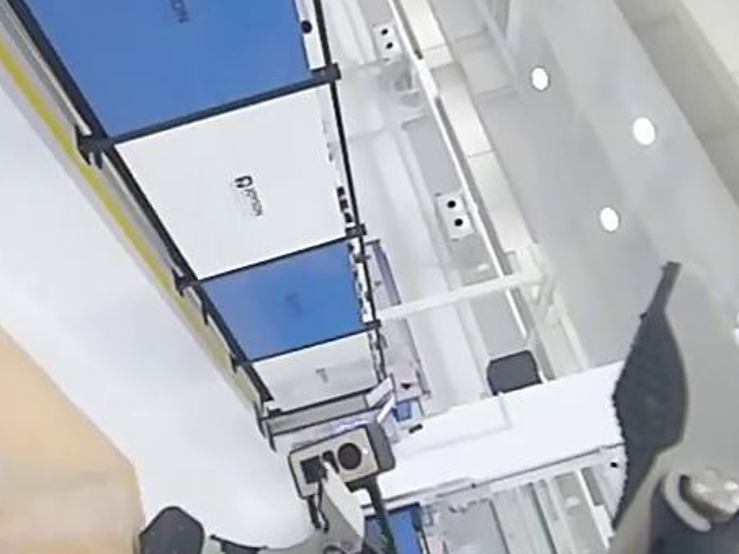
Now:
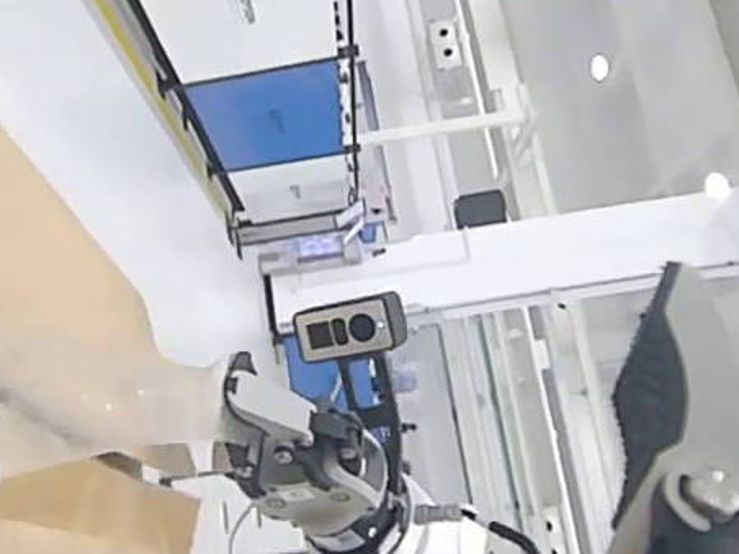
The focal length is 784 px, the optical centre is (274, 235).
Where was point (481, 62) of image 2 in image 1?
[492, 228]
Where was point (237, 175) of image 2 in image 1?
[262, 364]
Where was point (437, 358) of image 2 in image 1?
[494, 538]
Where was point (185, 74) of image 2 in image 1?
[201, 269]
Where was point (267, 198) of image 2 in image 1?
[294, 384]
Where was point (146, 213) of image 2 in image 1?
[174, 408]
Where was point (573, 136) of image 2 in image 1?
[594, 289]
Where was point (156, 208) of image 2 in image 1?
[184, 402]
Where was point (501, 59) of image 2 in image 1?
[511, 223]
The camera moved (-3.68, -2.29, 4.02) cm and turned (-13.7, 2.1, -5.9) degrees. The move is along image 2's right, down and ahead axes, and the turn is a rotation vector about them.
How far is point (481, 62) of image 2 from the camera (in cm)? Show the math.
Same point in image 1: (492, 228)
Lens distortion: small
Corrected for the turn = (492, 228) rotated by (13.7, -2.1, 5.9) degrees = (476, 60)
Shift in x = 476 - 481 = -5 px, too small to triangulate
Depth ≈ 636.4 cm
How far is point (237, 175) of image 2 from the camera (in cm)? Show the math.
Same point in image 1: (262, 364)
Lens distortion: small
Corrected for the turn = (262, 364) rotated by (13.7, -2.1, 5.9) degrees = (230, 172)
Shift in x = 230 - 237 = -7 px, too small to triangulate
Depth ≈ 499.9 cm
